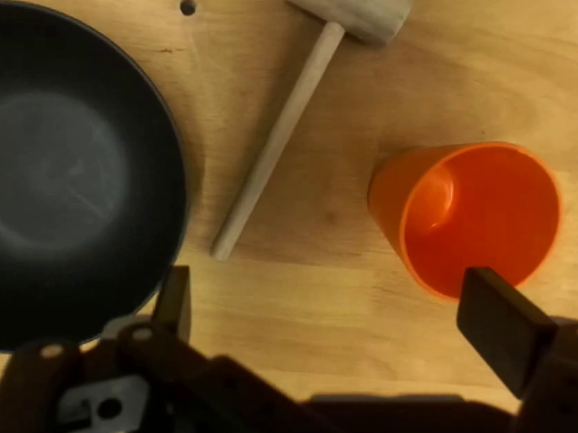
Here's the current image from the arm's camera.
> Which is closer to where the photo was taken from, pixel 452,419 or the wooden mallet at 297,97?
Pixel 452,419.
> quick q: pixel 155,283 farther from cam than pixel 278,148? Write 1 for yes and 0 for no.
0
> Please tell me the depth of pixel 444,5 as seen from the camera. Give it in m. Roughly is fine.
About 0.31 m.
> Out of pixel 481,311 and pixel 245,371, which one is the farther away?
Pixel 481,311.
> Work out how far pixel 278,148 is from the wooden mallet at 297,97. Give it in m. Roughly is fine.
About 0.03 m.
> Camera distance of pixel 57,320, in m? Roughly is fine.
About 0.28 m.
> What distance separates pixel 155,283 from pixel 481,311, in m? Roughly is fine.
About 0.17 m.
